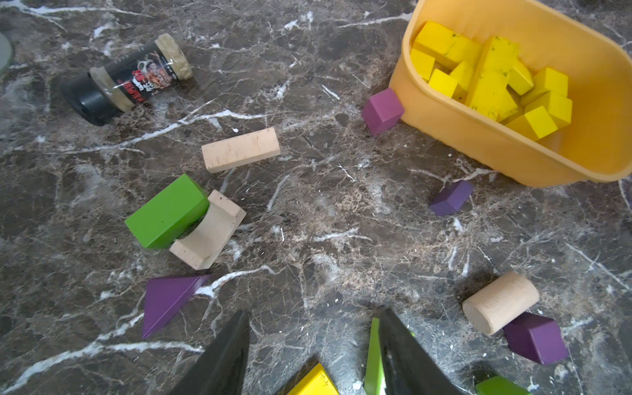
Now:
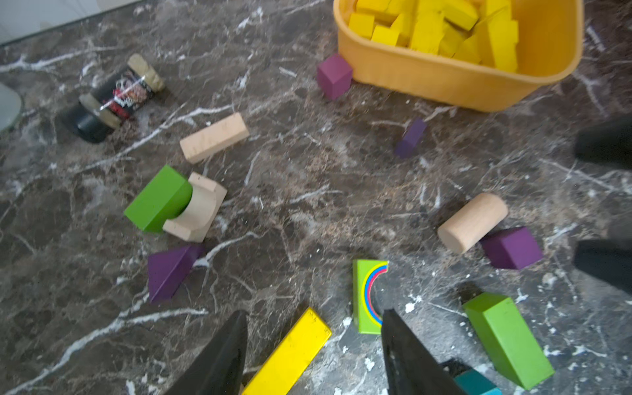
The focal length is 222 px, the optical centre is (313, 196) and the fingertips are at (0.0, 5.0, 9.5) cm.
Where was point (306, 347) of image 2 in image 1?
out of view
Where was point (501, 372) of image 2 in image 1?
out of view
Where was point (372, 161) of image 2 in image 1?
[406, 211]
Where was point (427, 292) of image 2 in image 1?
[443, 365]
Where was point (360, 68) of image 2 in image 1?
[410, 109]
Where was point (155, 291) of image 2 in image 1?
[151, 324]
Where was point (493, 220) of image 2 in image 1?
[524, 306]
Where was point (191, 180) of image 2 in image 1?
[211, 199]
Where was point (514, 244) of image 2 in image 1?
[541, 337]
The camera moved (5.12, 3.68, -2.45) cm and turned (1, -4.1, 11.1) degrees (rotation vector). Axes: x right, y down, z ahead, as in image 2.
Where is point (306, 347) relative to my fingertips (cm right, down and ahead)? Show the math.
In image 1: out of view, so can't triangulate
Depth by eye ≈ 20.0 cm
Right of the camera ≈ -0.7 cm
Down from the camera ≈ 12.8 cm
From the fingertips = (right, down, depth) - fingertips = (-0.7, 12.8, 20.0) - (0.0, 5.0, 9.5) = (-0.7, 7.8, 10.5) cm
Is that point where the fingertips would close? no
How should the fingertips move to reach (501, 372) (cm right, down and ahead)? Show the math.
In image 1: out of view, so can't triangulate
Depth by eye ≈ 20.0 cm
Right of the camera ≈ 17.0 cm
Down from the camera ≈ 15.0 cm
From the fingertips = (right, down, depth) - fingertips = (17.0, 15.0, 20.0) - (0.0, 5.0, 9.5) = (17.0, 10.0, 10.5) cm
Is that point where the fingertips would close? no
